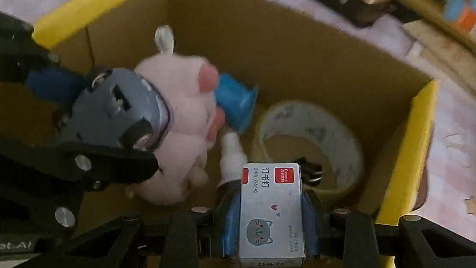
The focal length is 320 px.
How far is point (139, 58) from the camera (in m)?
0.28
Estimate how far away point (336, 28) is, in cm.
21.1
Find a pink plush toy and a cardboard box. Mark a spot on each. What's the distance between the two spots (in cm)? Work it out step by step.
Pink plush toy: pixel (186, 82), depth ≈ 20.3 cm
Cardboard box: pixel (270, 46), depth ≈ 24.7 cm
Difference across the image ≈ 6.4 cm
Depth difference = 24.7 - 20.3 = 4.4 cm
Straight-line distance = √(difference across the image² + depth difference²) = √(6.4² + 4.4²) = 7.8 cm
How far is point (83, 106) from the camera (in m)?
0.13
